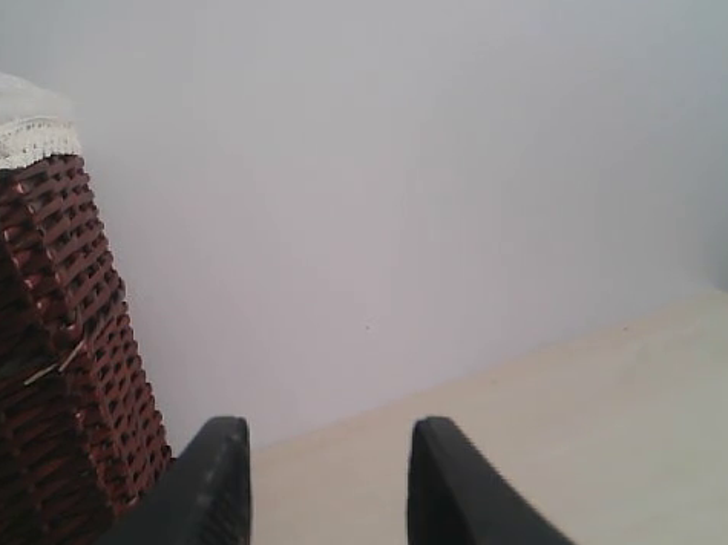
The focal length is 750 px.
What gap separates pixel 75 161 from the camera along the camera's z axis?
54.7cm

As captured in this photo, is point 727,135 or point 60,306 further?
point 727,135

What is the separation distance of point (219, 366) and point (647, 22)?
0.463 metres

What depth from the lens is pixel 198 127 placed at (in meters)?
0.590

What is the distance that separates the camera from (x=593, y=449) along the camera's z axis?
55.3cm

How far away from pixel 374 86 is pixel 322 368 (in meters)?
0.250

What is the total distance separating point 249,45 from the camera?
0.579m

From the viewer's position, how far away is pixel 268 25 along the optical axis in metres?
0.578

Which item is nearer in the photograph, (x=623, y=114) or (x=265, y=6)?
(x=265, y=6)

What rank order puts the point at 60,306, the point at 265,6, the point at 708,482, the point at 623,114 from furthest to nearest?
the point at 623,114
the point at 265,6
the point at 708,482
the point at 60,306

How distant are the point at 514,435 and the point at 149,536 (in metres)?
0.546

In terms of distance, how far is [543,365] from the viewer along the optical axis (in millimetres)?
696

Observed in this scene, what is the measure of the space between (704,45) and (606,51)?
0.088 metres

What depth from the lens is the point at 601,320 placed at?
2.364ft

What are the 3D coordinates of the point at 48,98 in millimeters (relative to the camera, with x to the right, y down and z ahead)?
(-211, -116, 495)

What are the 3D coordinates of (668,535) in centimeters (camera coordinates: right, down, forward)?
(17.6, 15.2, 45.3)

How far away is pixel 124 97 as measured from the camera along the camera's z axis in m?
0.572

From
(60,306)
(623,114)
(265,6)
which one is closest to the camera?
(60,306)

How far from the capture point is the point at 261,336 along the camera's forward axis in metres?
0.655

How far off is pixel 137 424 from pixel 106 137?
0.222m

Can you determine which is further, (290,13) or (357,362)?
(357,362)

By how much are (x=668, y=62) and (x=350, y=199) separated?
0.294m

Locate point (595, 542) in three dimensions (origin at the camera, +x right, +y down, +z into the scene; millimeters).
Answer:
(137, 161, 464)
